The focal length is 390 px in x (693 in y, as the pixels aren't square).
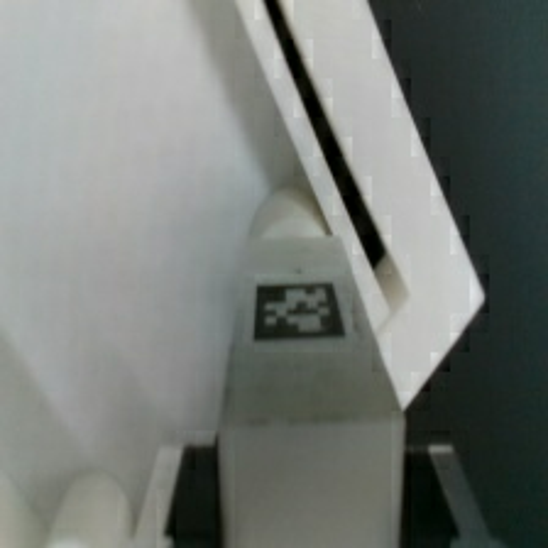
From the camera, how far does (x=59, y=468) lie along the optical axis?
0.574 feet

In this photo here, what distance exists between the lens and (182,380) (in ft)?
0.56

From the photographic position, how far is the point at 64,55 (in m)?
0.14

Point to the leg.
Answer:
(299, 368)

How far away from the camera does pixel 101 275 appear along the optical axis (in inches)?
6.33

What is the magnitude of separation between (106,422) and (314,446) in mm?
137

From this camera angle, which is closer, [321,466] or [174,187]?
[321,466]

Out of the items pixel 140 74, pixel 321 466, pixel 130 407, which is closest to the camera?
pixel 321 466

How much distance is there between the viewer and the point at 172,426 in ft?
0.57

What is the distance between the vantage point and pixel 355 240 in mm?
135

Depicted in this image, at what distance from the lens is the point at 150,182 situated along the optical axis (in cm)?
15.5

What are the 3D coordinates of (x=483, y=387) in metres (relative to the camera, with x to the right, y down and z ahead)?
(0.094, 0.031, 0.179)

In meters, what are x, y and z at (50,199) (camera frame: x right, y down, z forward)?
(-0.091, -0.016, 0.155)

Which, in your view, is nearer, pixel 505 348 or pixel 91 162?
pixel 91 162

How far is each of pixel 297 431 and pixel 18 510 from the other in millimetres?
170

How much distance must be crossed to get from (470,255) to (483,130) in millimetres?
30

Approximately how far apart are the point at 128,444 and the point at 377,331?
11.3 centimetres

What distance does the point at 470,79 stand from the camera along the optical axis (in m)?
0.15
